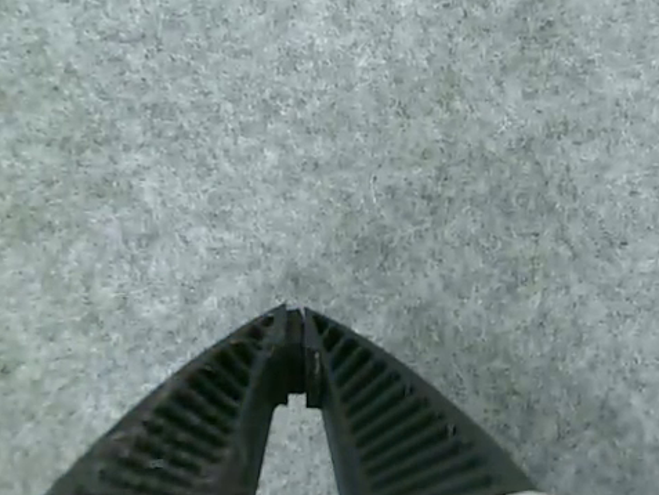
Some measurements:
Give the depth of the point at column 15, row 14 relative to the camera. Roughly is fine. -> 18 centimetres
what depth is the point at column 337, row 436 at
Roughly is fine. -> 10 centimetres
Is the point at column 344, row 40 in excess of 8 centimetres from the lens? True or false? -> True
What is the depth value of the point at column 636, row 22? Roughly is fine. -> 18 centimetres
So how far away from us is the point at column 303, row 60 in this picture? Roughly is fine. -> 18 centimetres
Report the depth value at the point at column 268, row 455. Roughly is fine. -> 16 centimetres
